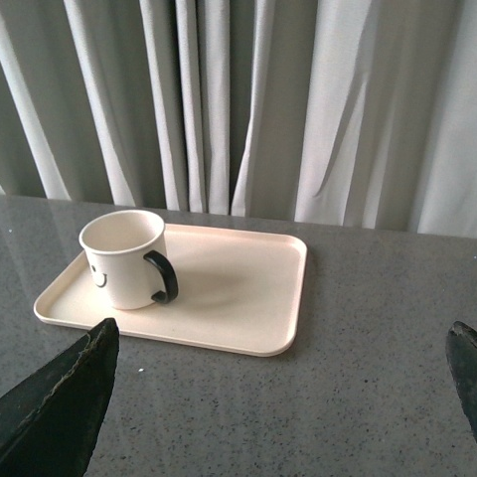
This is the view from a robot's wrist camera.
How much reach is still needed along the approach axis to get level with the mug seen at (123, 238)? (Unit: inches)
13.8
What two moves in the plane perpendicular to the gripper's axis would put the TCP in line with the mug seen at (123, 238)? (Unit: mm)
left 166 / down 170
